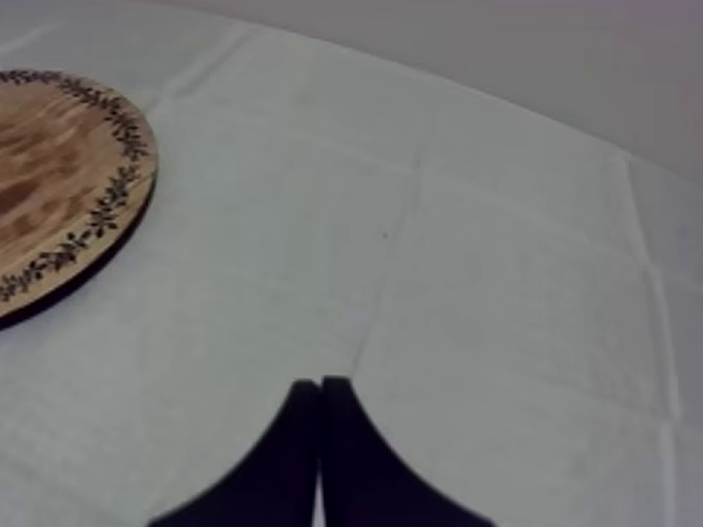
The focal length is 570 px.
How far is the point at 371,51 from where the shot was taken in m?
0.60

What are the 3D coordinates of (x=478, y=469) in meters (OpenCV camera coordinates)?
(0.069, 0.112, 0.291)

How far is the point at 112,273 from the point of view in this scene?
1.058ft

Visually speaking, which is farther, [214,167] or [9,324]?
[214,167]

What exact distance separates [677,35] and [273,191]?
48.2 centimetres

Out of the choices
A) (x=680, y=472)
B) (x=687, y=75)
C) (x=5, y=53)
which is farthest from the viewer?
(x=687, y=75)

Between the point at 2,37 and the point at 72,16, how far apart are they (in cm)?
8.5

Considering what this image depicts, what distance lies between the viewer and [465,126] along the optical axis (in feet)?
1.78

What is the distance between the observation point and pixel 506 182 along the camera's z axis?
490 millimetres

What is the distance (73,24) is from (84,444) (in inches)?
18.91

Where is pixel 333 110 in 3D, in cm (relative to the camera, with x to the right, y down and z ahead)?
(-1.6, -13.9, 50.4)

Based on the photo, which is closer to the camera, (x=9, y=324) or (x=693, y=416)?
(x=9, y=324)

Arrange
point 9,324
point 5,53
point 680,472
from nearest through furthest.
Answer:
1. point 9,324
2. point 680,472
3. point 5,53

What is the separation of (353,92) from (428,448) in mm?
362

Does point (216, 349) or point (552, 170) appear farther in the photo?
point (552, 170)

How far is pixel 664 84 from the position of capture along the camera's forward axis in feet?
1.82

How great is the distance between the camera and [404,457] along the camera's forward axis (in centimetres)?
28.5

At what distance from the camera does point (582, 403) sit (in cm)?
33.7

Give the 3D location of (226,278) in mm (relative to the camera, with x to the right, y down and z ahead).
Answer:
(-76, 9, 341)

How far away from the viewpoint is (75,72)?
1.516ft

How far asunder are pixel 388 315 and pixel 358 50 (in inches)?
14.47

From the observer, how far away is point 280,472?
7.7 centimetres

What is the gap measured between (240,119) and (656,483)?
0.42 meters
